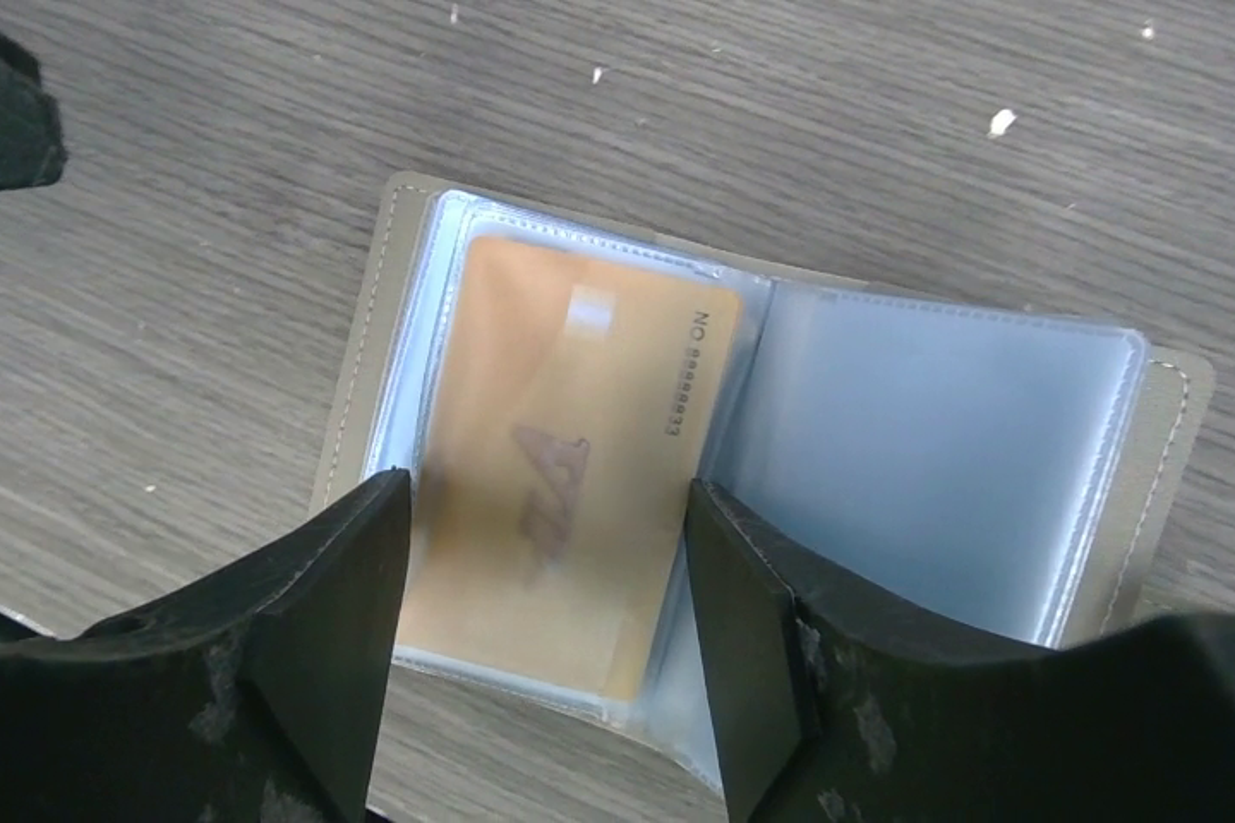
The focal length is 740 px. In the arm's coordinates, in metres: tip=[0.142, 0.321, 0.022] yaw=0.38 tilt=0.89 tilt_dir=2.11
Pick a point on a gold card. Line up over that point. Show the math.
Gold card: at (587, 352)
Going straight down, the gripper lands at: (543, 497)
Gap right in the image: about 0.009 m
Gap up in the image: about 0.029 m
Image right, in the arm's axes = (cos(yaw), sin(yaw)) = (cos(0.38), sin(0.38)) = (0.929, 0.371)
Image up, in the arm's axes = (-sin(yaw), cos(yaw)) = (-0.371, 0.929)
Move = gap right * image right + gap up * image up = 0.009 * (0.929, 0.371) + 0.029 * (-0.371, 0.929) = (-0.002, 0.030) m
Target = tip + move = (0.142, 0.321) + (-0.002, 0.030) = (0.140, 0.351) m
Length of the move = sqrt((-0.002)^2 + 0.030^2) = 0.030 m
Lined up before moving (within 0.02 m)? 0.030 >= 0.02, so no
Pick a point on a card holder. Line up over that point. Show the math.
Card holder: at (945, 436)
Going straight down, the gripper lands at: (543, 497)
Gap right in the image: about 0.069 m
Gap up in the image: about 0.013 m
Image right, in the arm's axes = (cos(yaw), sin(yaw)) = (cos(0.38), sin(0.38)) = (0.929, 0.371)
Image up, in the arm's axes = (-sin(yaw), cos(yaw)) = (-0.371, 0.929)
Move = gap right * image right + gap up * image up = 0.069 * (0.929, 0.371) + 0.013 * (-0.371, 0.929) = (0.059, 0.038) m
Target = tip + move = (0.142, 0.321) + (0.059, 0.038) = (0.201, 0.359) m
Length of the move = sqrt(0.059^2 + 0.038^2) = 0.070 m
Lined up before moving (within 0.02 m)? 0.070 >= 0.02, so no
